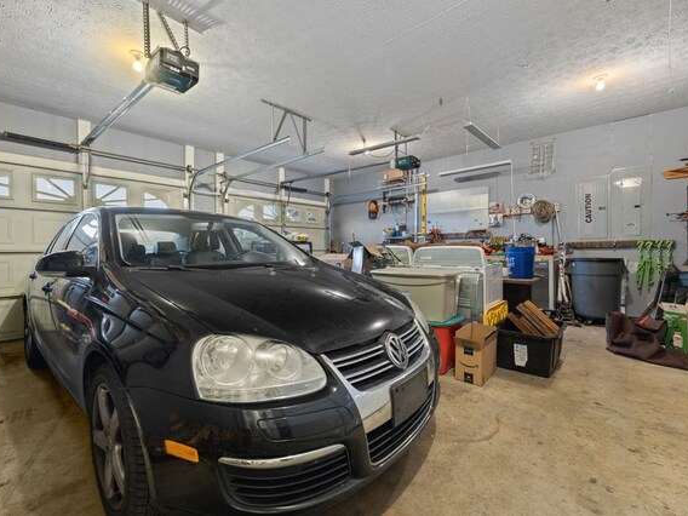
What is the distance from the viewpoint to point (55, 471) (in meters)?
1.45

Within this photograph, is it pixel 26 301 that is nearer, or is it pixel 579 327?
pixel 26 301

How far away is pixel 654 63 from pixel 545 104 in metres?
1.12

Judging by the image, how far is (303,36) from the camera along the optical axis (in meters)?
2.89

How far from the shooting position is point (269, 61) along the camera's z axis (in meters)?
3.23

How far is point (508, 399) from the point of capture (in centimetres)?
230

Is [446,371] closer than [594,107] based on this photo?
Yes

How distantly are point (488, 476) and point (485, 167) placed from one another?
5436 millimetres

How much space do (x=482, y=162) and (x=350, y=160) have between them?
8.91 ft

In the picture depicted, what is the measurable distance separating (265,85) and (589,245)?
5542 millimetres

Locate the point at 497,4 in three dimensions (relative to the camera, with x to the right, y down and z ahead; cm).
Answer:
(122, -203, 255)

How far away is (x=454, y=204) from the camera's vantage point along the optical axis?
22.0ft

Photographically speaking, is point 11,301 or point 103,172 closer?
point 11,301

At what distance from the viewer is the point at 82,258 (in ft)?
4.73

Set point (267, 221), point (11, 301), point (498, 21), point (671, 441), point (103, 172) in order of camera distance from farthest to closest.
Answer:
point (267, 221), point (103, 172), point (11, 301), point (498, 21), point (671, 441)

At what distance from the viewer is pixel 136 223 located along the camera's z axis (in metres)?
1.65

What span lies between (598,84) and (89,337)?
538 cm

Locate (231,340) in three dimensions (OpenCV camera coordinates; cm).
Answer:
(-35, 26, 95)

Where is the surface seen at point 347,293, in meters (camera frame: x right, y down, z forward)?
(0.01, 0.16, 1.43)

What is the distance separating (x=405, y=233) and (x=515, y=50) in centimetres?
448

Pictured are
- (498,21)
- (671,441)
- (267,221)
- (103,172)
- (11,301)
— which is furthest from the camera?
(267,221)

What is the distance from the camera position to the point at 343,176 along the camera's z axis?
8.66m

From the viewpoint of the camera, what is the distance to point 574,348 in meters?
3.58
